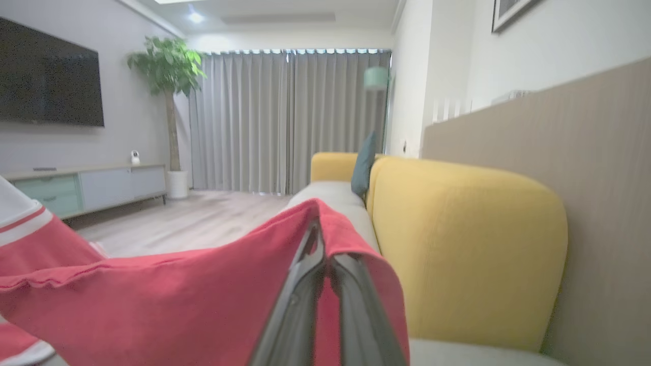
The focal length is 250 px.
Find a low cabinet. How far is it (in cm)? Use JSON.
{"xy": [92, 188], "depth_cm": 207.1}
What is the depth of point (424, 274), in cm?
54.5
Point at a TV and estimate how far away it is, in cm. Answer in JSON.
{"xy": [48, 71], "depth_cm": 188.2}
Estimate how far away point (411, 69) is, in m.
2.13
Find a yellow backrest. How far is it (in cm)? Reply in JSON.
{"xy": [468, 244], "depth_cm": 50.3}
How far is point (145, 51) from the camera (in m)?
2.93
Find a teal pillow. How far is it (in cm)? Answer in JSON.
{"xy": [363, 162], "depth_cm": 185.1}
